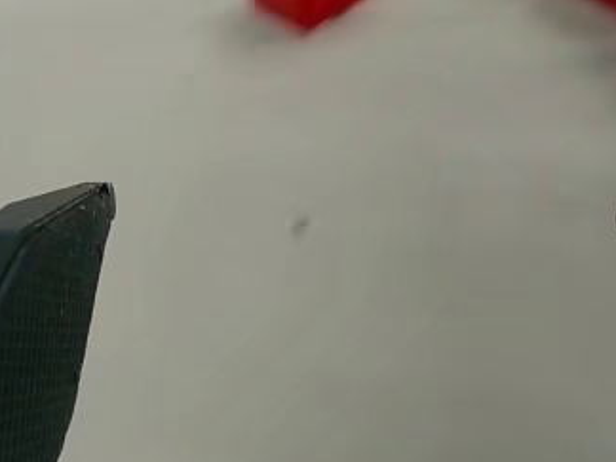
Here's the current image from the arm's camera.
| camera-nearest of the spot at (40, 223) and the spot at (537, 8) | The spot at (40, 223). |
| the spot at (554, 31) observed depth | 21.5 centimetres. |
| estimated depth of the spot at (339, 29) | 23.5 centimetres. |
| closer one (the spot at (65, 240), the spot at (253, 67)) | The spot at (65, 240). |
